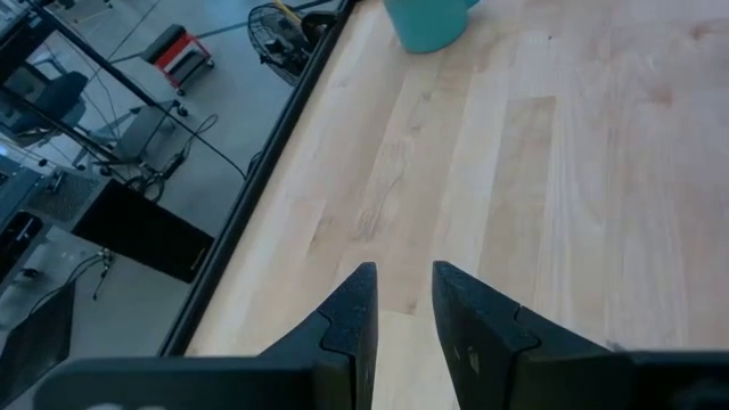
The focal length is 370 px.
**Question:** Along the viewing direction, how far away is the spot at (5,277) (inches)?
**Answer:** 87.6 in

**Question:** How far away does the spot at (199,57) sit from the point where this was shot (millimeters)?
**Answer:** 3241 mm

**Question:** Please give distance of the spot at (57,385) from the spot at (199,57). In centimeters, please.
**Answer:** 377.5 cm

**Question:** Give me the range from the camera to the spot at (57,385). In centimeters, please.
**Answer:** 3.5 cm

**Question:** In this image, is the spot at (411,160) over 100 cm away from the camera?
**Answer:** No

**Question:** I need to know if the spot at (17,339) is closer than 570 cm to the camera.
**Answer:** Yes

